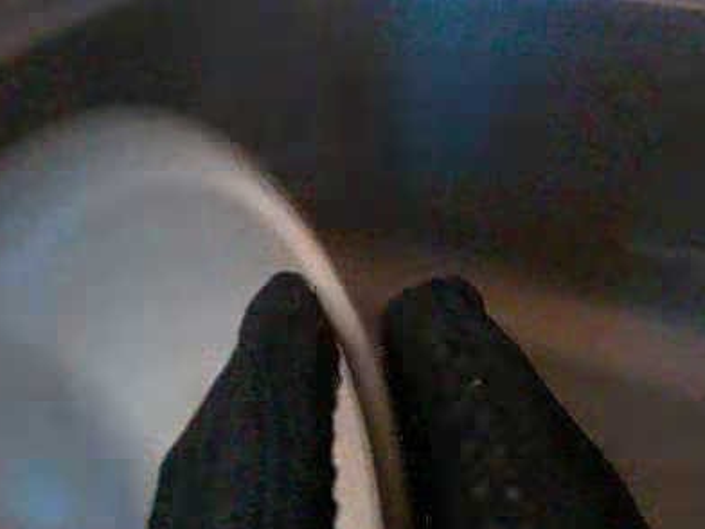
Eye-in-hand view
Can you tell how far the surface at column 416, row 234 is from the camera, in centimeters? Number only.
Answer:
34.4
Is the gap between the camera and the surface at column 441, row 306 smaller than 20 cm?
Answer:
Yep.
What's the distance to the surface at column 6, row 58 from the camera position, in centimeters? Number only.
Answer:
21.0
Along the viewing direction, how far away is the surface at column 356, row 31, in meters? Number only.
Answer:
0.294
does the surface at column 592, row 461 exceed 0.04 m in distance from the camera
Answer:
Yep.
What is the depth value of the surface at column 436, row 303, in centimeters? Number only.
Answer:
8.8
